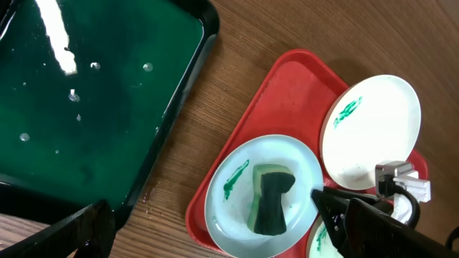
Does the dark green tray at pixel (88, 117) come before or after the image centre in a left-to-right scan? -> Before
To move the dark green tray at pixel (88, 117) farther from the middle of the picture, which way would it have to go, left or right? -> Left
